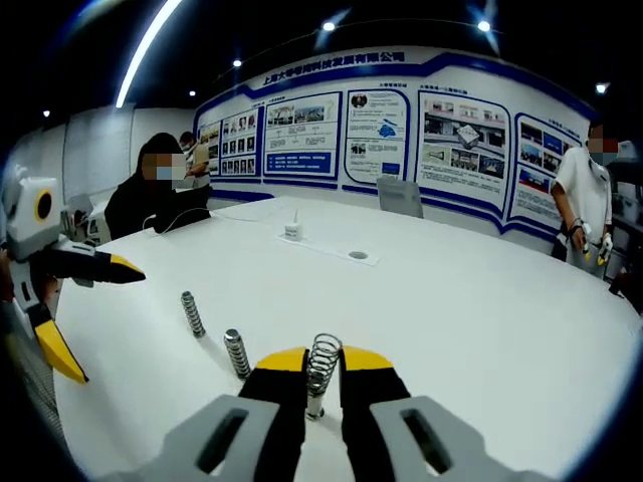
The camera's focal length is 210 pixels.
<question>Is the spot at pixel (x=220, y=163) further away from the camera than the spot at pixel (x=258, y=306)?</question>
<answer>yes</answer>
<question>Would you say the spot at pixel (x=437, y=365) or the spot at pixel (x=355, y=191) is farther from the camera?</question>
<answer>spot at pixel (x=355, y=191)</answer>
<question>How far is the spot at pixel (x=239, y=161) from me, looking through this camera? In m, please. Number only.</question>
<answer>3.01</answer>
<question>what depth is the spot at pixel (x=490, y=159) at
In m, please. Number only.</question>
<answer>1.38</answer>
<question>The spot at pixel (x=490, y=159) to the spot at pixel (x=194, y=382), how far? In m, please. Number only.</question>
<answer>2.28</answer>
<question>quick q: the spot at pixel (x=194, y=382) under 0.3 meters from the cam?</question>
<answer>yes</answer>
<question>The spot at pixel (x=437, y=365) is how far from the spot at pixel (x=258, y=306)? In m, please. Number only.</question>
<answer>0.24</answer>
